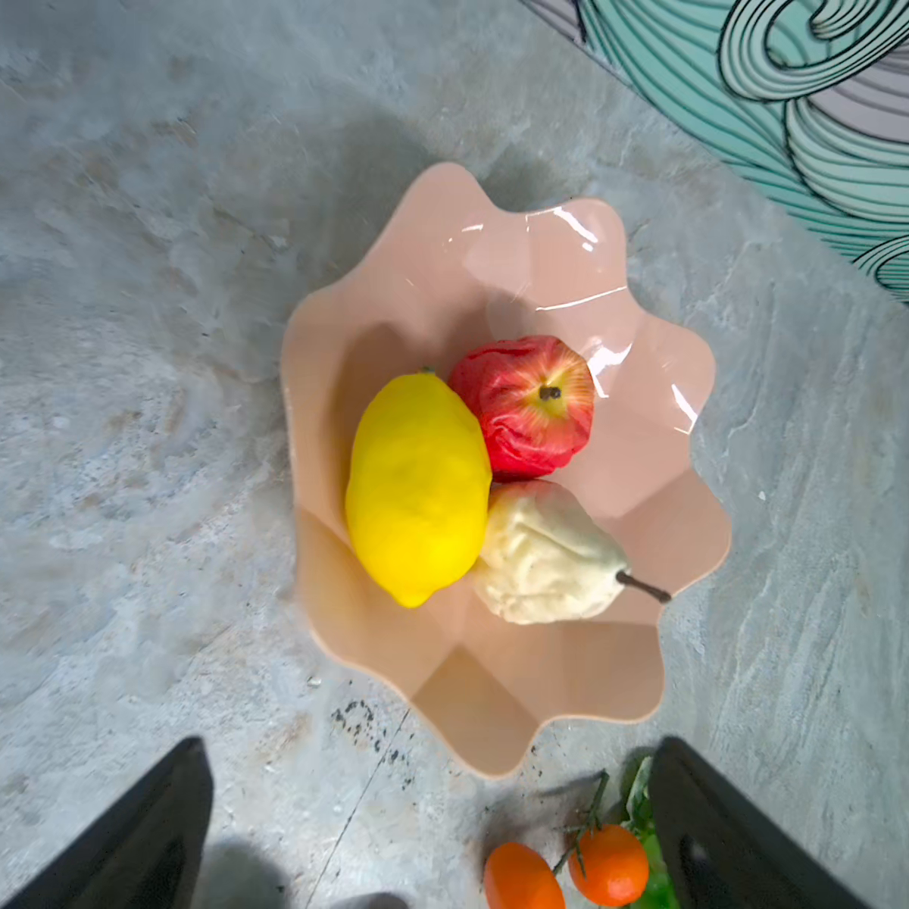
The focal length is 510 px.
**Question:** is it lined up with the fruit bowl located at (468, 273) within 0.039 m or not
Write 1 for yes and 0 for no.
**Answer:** 0

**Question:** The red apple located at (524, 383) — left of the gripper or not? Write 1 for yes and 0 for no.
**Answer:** 0

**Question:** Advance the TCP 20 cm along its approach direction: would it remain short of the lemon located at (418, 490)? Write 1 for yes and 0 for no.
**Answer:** 0

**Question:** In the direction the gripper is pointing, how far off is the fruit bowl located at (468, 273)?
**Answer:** 21.0 cm

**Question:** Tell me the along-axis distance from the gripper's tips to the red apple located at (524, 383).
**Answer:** 15.7 cm

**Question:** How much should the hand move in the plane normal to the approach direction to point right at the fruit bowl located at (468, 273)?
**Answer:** right: 2.2 cm / up: 5.4 cm

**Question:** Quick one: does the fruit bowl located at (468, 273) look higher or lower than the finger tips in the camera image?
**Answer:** higher

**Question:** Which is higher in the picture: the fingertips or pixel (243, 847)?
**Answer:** the fingertips

